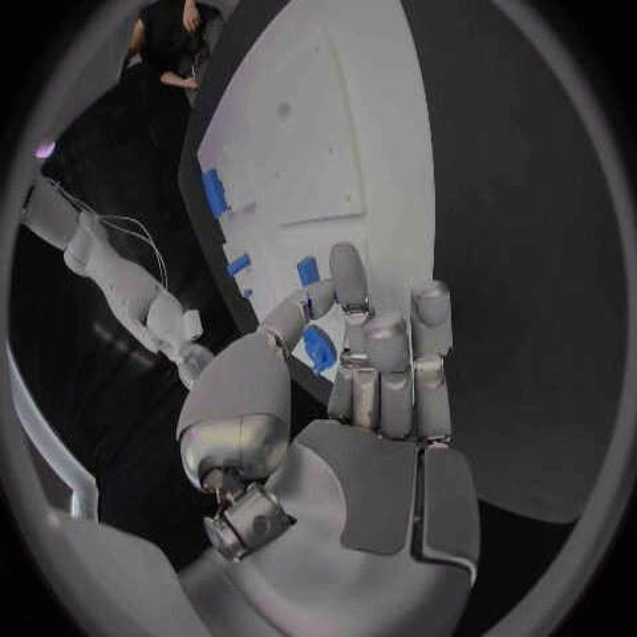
Query: Does pixel (183,266) sit beyond the 400 mm mark from the camera?
Result: yes
Query: I'm wondering how far pixel (465,389) is from pixel (190,212). (Unit: mm)
Result: ~806 mm
Query: From this vantage point, how far off is pixel (343,161), in mm?
Result: ~108 mm
